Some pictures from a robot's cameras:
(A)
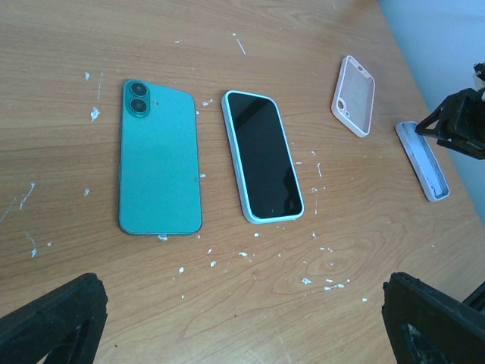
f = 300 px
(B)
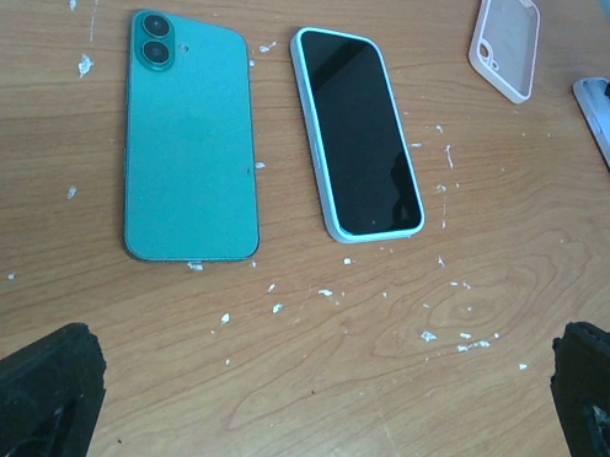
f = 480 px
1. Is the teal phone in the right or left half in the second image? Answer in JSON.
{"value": "left"}
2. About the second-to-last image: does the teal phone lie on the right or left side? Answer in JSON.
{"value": "left"}
